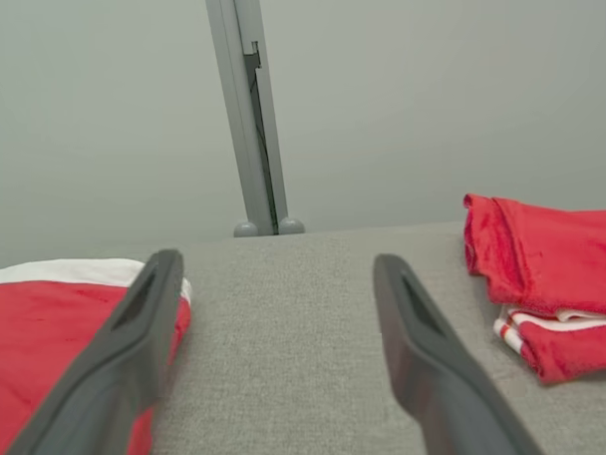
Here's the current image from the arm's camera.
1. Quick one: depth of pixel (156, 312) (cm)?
About 8.7 cm.
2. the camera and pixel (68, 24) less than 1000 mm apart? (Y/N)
Y
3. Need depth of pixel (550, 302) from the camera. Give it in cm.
Around 27.0 cm.
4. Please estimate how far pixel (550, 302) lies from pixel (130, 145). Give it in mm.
Roughly 610 mm.
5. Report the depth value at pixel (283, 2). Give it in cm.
I'd estimate 61.3 cm.
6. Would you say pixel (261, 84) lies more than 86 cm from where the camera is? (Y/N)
N
